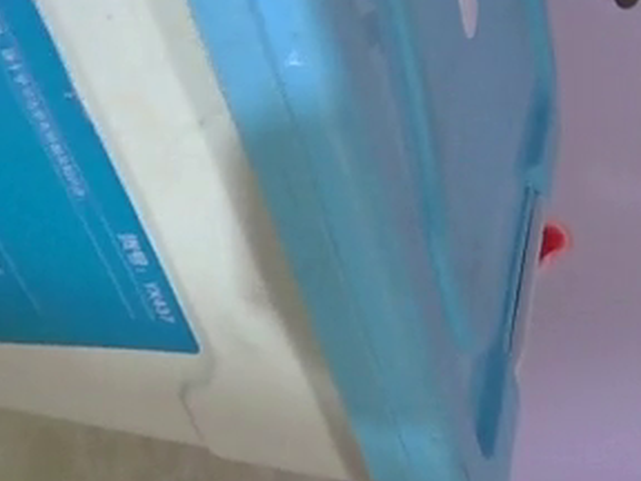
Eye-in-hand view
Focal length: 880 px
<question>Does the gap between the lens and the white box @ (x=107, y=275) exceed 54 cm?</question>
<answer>No</answer>
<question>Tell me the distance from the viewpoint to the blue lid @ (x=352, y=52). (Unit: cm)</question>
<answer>I'd say 15.9 cm.</answer>
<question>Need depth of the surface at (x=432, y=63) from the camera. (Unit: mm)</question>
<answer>Approximately 221 mm.</answer>
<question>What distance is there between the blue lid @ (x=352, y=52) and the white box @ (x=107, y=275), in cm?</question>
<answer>Best guess: 9.7 cm.</answer>
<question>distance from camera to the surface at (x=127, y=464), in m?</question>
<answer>It's about 0.398 m away.</answer>
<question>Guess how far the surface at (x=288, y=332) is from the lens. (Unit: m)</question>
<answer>Somewhere near 0.209 m.</answer>
